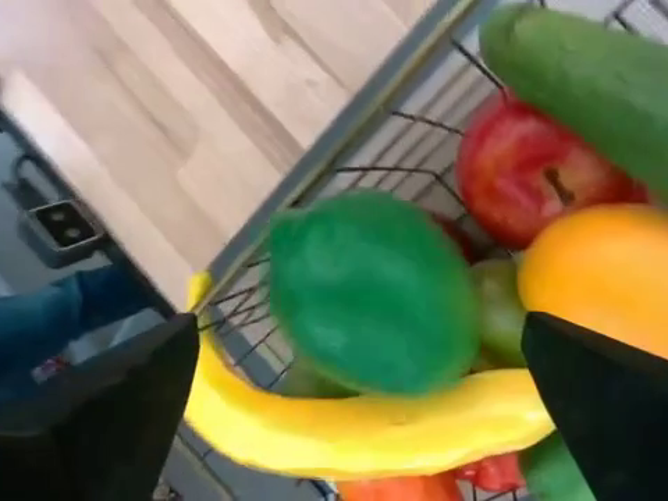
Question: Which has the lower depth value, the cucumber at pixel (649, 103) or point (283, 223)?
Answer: the cucumber at pixel (649, 103)

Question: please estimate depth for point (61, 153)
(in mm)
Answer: 377 mm

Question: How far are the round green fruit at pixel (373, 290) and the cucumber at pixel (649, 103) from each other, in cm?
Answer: 9.5 cm

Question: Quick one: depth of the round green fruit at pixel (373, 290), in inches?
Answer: 5.8 in

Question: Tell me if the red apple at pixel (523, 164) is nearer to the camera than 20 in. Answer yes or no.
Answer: yes

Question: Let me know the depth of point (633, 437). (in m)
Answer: 0.075 m

